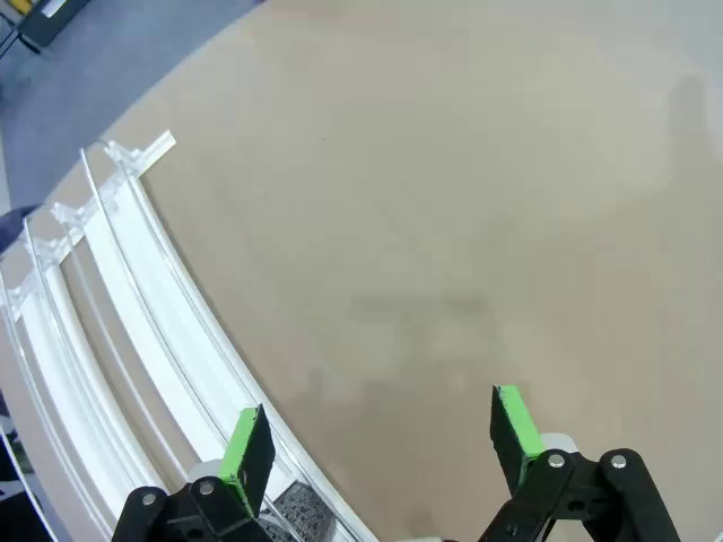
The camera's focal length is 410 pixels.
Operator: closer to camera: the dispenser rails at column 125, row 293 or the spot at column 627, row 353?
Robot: the spot at column 627, row 353
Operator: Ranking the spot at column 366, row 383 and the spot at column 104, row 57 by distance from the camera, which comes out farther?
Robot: the spot at column 104, row 57
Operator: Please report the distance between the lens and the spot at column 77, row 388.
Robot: 10.6 inches
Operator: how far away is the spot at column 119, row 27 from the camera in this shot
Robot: 40.3 inches
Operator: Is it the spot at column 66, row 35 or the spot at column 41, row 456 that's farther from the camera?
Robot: the spot at column 66, row 35
